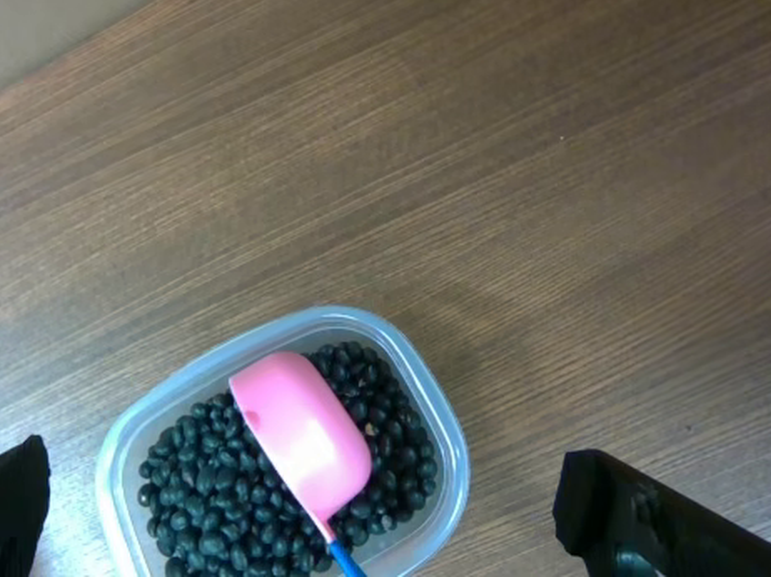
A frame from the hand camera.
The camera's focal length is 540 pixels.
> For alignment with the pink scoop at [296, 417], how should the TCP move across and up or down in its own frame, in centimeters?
left 0.7 cm / down 7.1 cm
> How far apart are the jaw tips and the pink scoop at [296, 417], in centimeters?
12.4 cm
